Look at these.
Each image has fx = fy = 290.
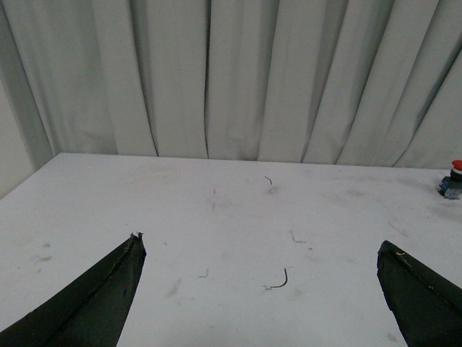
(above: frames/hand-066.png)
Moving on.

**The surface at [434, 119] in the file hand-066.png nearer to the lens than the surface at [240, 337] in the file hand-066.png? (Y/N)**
N.

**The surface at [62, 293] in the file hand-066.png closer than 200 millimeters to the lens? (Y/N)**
Y.

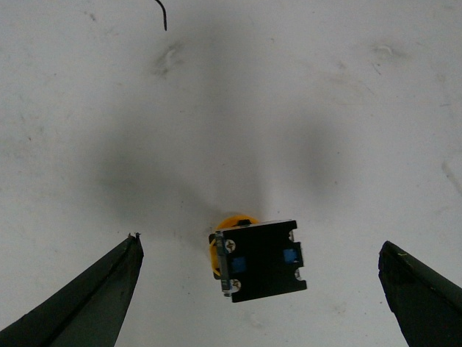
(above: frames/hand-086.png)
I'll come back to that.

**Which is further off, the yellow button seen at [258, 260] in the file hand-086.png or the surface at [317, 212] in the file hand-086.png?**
surface at [317, 212] in the file hand-086.png

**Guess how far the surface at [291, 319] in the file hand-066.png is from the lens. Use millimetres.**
356

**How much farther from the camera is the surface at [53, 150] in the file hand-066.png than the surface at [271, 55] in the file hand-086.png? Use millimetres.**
473

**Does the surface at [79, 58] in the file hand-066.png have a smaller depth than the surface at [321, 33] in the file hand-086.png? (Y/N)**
N.

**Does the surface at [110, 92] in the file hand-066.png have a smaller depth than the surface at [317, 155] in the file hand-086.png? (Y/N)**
N.

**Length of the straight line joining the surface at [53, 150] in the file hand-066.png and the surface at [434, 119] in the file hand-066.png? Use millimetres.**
875

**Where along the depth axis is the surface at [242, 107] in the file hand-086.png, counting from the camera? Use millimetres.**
208

